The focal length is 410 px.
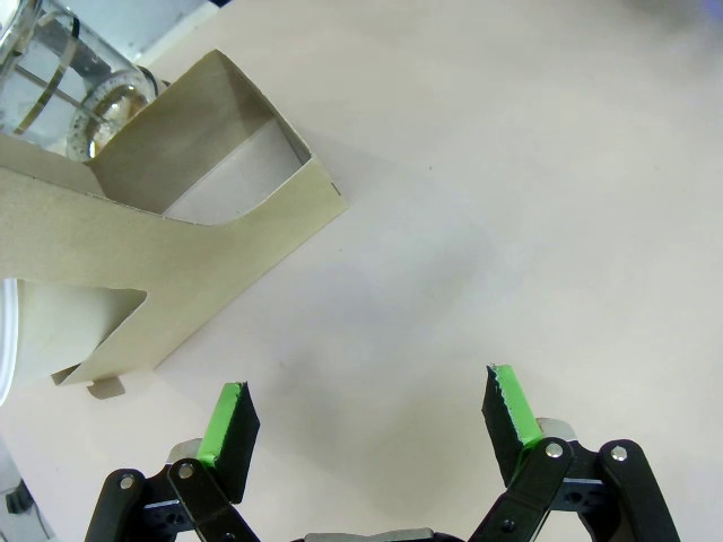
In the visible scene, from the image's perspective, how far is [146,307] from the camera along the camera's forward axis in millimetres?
188

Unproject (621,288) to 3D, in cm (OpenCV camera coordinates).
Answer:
(16.5, 0.7, 22.4)

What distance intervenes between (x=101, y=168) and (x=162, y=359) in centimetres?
13.7

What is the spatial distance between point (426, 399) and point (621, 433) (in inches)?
5.33

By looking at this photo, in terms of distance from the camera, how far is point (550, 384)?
226 millimetres

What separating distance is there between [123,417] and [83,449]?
0.067 m

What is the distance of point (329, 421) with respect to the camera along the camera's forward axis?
0.243m

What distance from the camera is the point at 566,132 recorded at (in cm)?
23.5

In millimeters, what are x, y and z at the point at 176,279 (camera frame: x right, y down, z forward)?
(-91, 1, 188)

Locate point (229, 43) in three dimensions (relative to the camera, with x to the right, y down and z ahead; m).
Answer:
(-0.103, -0.184, 0.275)

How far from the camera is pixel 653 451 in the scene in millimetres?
210

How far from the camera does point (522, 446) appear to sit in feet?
0.306

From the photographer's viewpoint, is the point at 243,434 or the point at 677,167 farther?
the point at 677,167

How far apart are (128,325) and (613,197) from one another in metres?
0.299

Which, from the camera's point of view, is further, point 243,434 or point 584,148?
point 584,148

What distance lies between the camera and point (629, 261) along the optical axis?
22.4cm

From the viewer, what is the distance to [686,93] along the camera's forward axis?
223 millimetres

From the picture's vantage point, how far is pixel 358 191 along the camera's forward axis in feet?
0.825

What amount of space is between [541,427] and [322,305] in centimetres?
16.9

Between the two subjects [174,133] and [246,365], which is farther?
[246,365]

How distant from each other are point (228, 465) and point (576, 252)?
0.732 ft
